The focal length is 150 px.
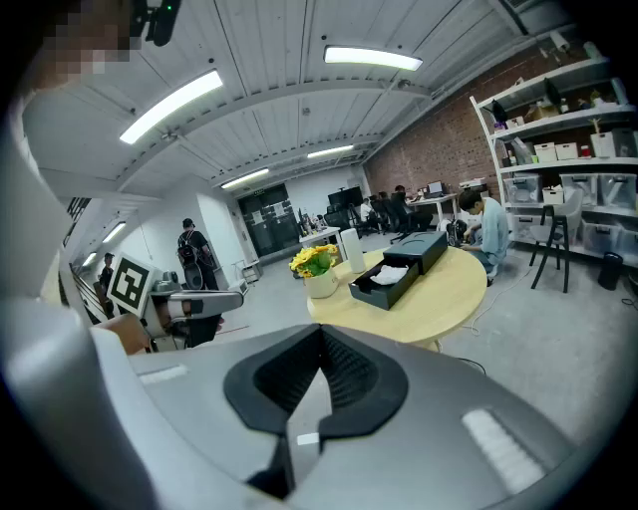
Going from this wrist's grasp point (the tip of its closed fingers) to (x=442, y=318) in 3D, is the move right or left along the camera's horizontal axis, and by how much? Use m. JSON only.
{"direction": "right", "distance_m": 0.246}

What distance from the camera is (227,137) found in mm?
2026

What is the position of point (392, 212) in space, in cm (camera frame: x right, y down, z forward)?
(133.8, -73.0, 266.4)

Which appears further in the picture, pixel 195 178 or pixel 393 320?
pixel 195 178

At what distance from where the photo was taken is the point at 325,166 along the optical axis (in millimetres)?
4486

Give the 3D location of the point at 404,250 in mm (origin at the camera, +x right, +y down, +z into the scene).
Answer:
(274, -2, 464)

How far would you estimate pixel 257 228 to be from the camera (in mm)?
4441

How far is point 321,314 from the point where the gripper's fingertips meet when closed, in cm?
32.4

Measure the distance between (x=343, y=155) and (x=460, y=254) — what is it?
4.777 m

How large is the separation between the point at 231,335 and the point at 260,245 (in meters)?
3.200

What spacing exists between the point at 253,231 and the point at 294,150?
2620 millimetres

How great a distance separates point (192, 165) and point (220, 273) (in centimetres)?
233.5

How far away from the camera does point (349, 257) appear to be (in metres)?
0.586

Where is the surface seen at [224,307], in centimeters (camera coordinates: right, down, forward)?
(-13.2, 7.7, 17.8)

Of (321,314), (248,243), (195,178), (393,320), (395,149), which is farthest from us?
(248,243)

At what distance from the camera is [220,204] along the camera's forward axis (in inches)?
139.01

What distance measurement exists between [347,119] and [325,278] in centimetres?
360.6

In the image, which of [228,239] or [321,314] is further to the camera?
[228,239]

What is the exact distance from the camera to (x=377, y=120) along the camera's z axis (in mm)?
2738

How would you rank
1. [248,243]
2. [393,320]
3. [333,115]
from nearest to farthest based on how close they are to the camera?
[393,320], [333,115], [248,243]

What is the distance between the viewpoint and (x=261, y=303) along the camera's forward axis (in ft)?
7.596

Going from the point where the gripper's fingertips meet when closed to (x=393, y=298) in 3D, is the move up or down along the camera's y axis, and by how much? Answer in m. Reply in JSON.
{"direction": "down", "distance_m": 0.060}

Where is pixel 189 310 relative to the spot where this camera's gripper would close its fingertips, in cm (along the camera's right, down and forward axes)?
(-15.9, 2.2, 4.0)

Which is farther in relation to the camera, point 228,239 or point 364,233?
point 364,233

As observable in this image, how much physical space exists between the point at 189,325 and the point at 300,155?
4.150 m

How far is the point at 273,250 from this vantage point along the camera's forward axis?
4539 millimetres

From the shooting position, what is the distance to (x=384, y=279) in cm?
41.7
